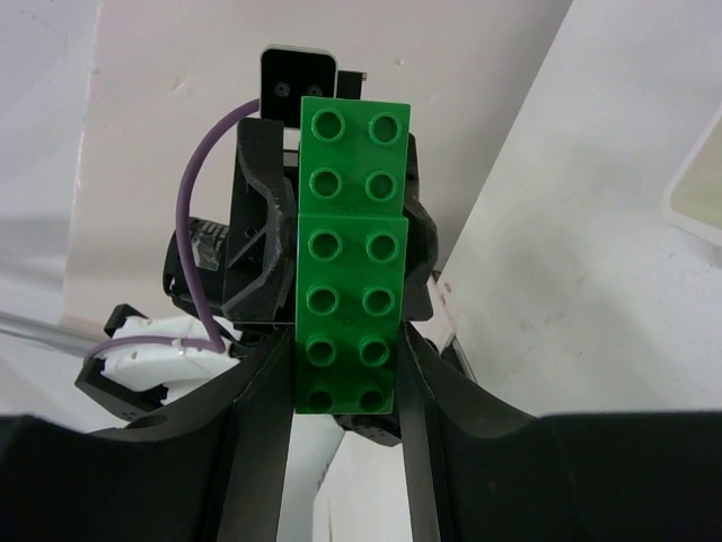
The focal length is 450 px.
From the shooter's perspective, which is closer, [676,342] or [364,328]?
[364,328]

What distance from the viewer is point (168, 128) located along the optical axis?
61.3cm

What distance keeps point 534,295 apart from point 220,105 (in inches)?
18.60

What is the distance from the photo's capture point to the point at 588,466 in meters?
0.031

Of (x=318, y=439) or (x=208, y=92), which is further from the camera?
(x=318, y=439)

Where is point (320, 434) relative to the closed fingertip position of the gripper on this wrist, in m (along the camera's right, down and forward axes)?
(-0.082, 0.310, 0.768)

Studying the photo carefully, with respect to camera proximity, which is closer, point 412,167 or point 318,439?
point 412,167

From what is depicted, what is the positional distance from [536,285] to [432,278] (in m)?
0.274

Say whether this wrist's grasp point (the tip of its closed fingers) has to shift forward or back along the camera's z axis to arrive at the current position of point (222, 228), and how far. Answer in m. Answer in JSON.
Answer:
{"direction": "forward", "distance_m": 0.144}

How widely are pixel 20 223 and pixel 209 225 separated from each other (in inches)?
24.61

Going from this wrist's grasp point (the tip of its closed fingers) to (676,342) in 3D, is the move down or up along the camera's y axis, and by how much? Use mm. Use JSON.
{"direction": "down", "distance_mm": 23}

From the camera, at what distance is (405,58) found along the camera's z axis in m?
0.610

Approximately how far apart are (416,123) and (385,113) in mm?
559

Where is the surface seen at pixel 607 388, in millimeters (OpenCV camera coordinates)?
(173, 81, 313)

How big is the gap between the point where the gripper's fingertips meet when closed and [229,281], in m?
0.076

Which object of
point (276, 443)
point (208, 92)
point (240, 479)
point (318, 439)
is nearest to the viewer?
point (240, 479)

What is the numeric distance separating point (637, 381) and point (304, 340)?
0.260m

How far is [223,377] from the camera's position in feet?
0.320

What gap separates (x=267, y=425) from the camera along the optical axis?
0.322ft

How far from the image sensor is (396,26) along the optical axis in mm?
592

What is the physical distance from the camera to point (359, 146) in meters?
0.128

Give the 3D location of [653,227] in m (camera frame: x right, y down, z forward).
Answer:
(0.208, -0.033, 0.316)

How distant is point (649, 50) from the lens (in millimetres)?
376

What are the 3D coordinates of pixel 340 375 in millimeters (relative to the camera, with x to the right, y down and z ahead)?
(-7, 31, 136)

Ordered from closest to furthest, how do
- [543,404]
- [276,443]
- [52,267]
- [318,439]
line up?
[276,443], [543,404], [52,267], [318,439]

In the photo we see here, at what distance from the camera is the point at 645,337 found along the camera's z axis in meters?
0.295

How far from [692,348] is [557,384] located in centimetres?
11.7
